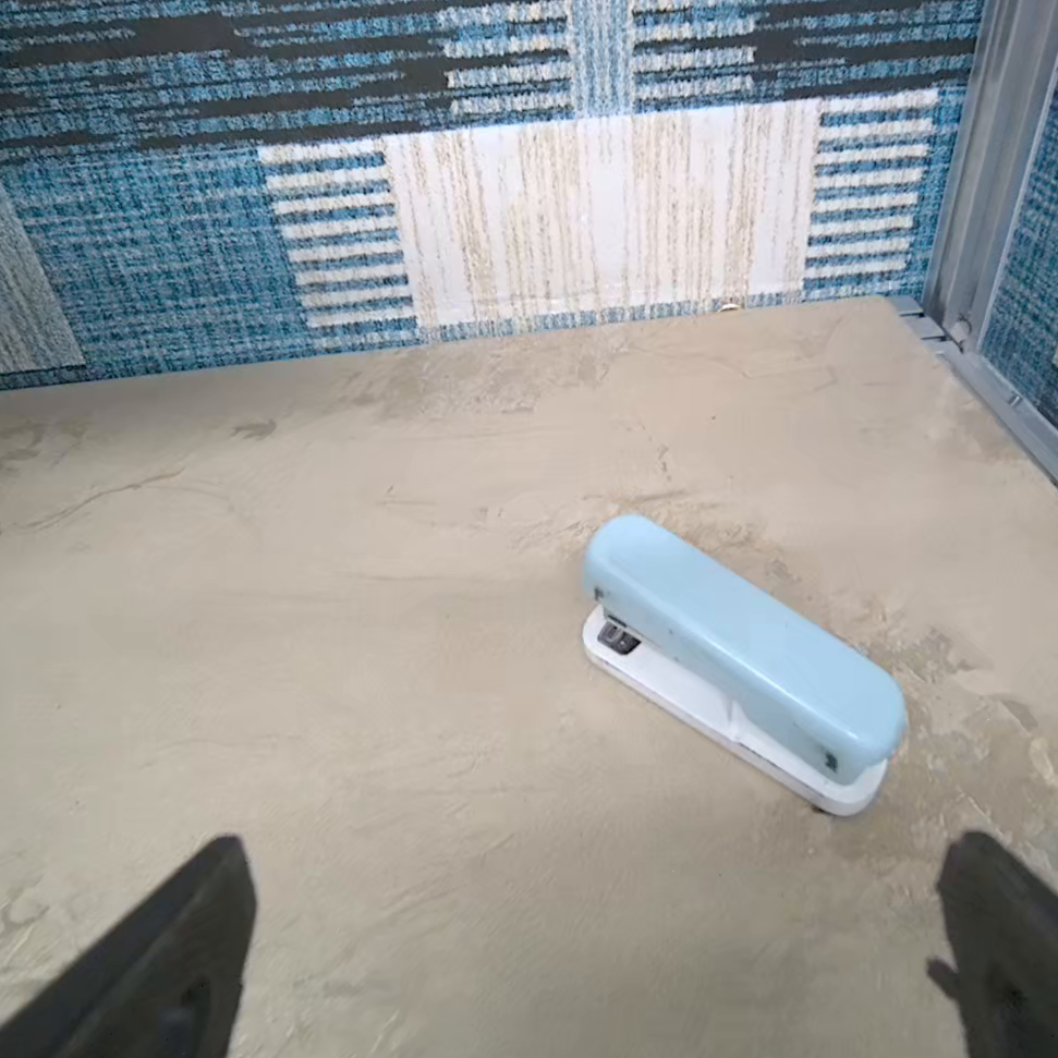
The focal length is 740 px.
I'd like to know the width of the light blue stapler.
[A] 15 cm
[B] 8 cm
[C] 5 cm
Answer: [C]
What size is the light blue stapler along its longest edge?
[A] 10 cm
[B] 20 cm
[C] 40 cm
[D] 79 cm
Answer: [A]
